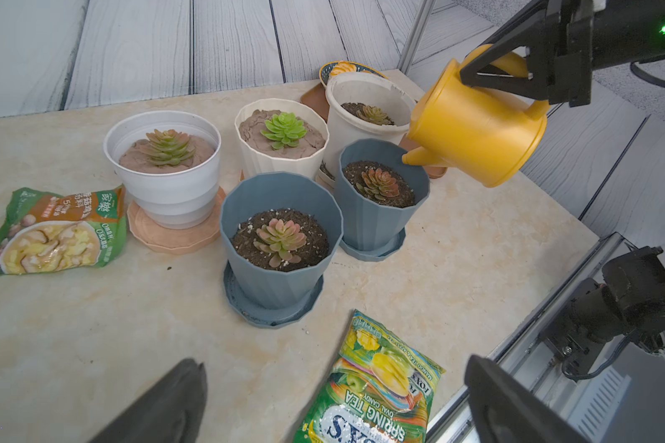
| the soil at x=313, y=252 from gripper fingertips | 24.7 cm |
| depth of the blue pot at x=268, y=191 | 36.0 cm |
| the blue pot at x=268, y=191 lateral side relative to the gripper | left |
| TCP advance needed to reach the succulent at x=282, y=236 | 22.2 cm |
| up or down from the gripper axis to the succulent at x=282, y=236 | down |
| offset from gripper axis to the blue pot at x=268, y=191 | 7.4 cm left / 5.8 cm down |
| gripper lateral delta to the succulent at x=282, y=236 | 5.3 cm left |
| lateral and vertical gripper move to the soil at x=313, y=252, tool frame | 1.6 cm left / 11.2 cm down |
